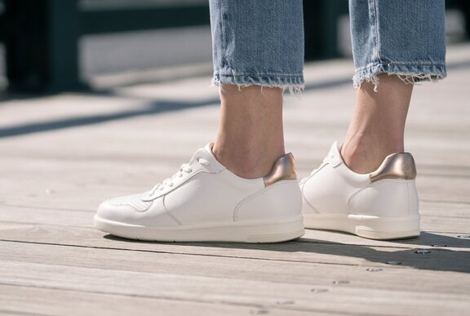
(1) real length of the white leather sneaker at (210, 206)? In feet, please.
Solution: 0.9
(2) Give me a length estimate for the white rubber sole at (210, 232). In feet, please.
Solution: 0.9
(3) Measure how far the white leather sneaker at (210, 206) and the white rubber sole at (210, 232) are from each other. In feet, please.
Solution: 0.1
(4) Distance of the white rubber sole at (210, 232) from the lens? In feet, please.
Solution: 7.0
